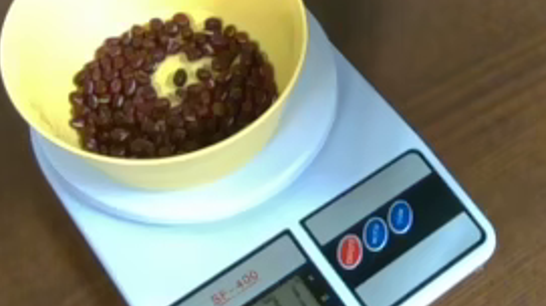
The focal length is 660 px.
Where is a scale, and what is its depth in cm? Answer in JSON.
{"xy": [273, 264], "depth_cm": 28.6}
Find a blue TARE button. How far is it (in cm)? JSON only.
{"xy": [397, 214], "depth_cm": 30.1}
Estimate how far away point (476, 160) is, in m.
0.339
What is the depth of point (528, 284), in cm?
31.1
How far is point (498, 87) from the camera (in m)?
0.359
